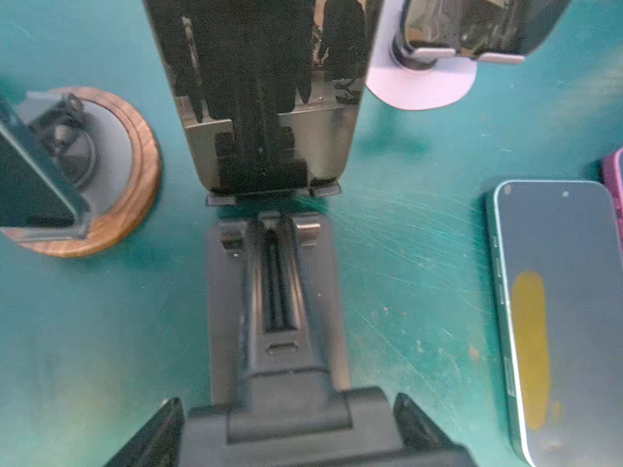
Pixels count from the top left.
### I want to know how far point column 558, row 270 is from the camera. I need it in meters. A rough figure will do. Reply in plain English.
The range from the camera to point column 558, row 270 is 0.16 m.

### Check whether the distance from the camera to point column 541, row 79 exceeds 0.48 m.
no

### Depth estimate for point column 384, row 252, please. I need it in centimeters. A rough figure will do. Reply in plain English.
Point column 384, row 252 is at a depth of 16 cm.

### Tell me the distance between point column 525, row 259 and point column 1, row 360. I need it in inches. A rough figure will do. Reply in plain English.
Point column 525, row 259 and point column 1, row 360 are 11 in apart.

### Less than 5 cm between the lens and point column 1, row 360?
no

